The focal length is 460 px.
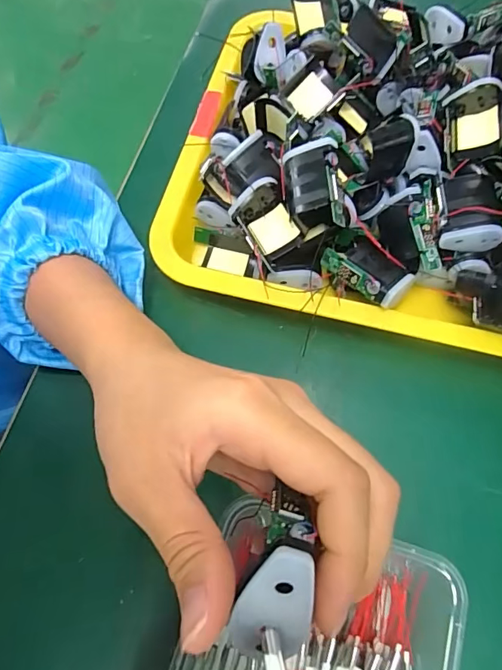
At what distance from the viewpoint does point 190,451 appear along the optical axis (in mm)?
153

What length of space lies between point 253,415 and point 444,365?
0.622ft

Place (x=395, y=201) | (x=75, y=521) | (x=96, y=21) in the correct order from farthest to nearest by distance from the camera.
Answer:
(x=96, y=21)
(x=395, y=201)
(x=75, y=521)

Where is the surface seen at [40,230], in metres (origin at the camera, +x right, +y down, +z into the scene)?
(-0.116, -0.057, 0.260)

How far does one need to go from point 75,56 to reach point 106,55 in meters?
0.131

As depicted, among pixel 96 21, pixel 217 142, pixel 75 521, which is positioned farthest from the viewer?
pixel 96 21

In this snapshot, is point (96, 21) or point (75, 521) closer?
point (75, 521)

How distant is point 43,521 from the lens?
0.260 m

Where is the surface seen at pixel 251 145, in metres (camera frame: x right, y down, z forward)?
(0.001, -0.122, 0.301)

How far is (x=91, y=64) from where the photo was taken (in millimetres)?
1646

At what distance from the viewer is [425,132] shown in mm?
288

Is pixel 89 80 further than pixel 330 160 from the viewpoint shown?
Yes

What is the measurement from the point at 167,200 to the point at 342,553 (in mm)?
250

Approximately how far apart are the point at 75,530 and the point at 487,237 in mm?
289

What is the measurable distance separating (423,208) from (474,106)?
84 millimetres

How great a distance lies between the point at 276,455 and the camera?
5.41 inches

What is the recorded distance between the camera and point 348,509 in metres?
0.131

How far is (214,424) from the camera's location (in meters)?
0.146

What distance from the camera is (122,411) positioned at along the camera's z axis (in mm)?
167

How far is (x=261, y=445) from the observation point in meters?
0.139

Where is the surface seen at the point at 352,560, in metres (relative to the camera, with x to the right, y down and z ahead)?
(0.029, 0.065, 0.129)

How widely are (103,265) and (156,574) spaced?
6.93 inches

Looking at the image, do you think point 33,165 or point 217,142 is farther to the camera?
point 217,142
